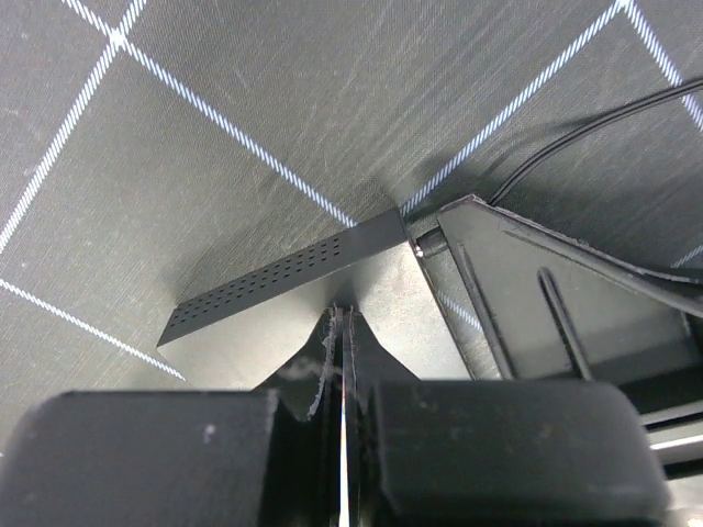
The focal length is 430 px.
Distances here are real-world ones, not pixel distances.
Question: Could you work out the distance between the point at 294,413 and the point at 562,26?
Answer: 141 mm

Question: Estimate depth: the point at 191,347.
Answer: 161 mm

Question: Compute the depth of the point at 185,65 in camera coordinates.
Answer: 129 mm

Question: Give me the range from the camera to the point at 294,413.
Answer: 41 mm

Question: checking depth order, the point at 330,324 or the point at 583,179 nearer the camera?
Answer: the point at 330,324

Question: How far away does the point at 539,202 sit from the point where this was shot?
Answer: 159 mm

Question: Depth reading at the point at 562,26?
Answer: 129 mm

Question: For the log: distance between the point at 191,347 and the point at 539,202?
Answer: 140 mm

